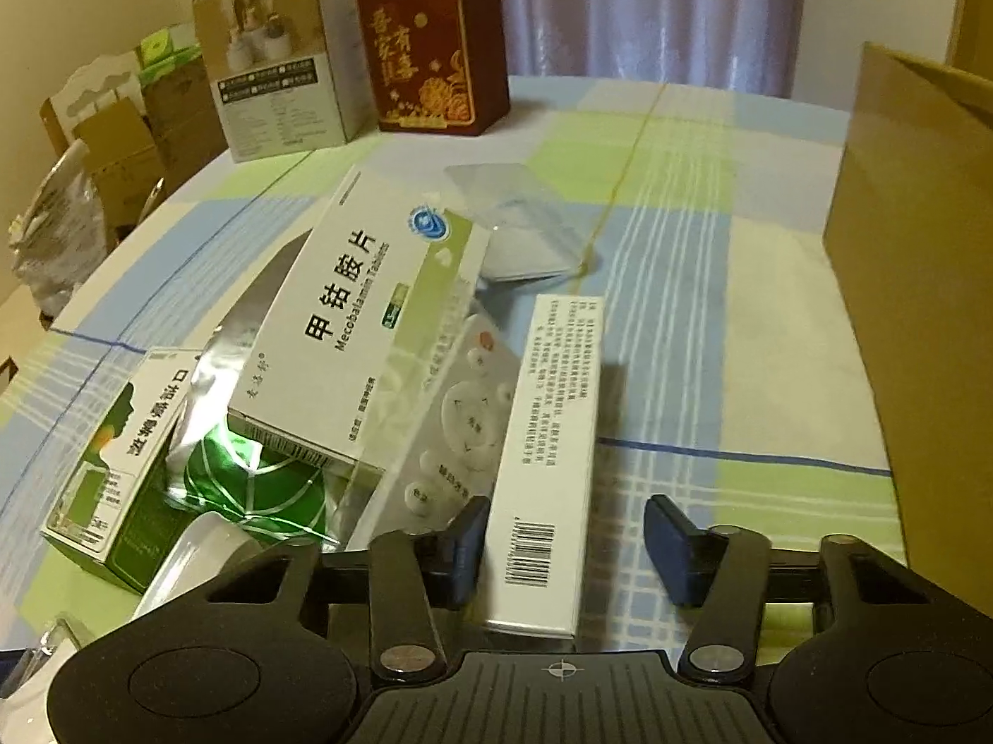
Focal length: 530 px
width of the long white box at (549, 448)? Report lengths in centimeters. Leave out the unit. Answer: 2.6
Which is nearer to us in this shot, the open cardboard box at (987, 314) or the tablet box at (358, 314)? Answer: open cardboard box
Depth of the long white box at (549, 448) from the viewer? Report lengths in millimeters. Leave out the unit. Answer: 152
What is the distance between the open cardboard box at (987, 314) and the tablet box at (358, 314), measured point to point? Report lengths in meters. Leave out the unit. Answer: 0.208
